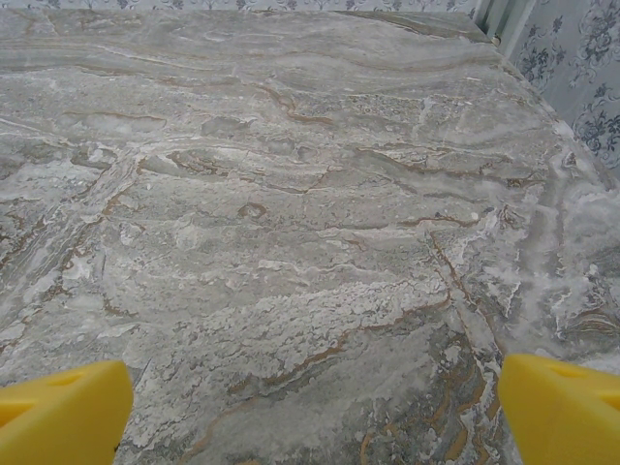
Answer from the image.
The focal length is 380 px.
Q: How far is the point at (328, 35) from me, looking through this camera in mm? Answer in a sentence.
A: I'd say 344 mm.
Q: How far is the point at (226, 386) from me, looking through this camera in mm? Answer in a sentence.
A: I'd say 147 mm.
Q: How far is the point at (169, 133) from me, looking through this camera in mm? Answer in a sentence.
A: I'd say 242 mm.
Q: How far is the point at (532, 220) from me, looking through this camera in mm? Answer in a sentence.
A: I'd say 213 mm.
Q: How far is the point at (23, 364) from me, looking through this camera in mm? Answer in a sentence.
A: I'd say 148 mm.
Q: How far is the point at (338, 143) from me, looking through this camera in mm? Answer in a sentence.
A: I'd say 245 mm.
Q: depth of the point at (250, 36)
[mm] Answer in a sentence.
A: It's roughly 333 mm from the lens.
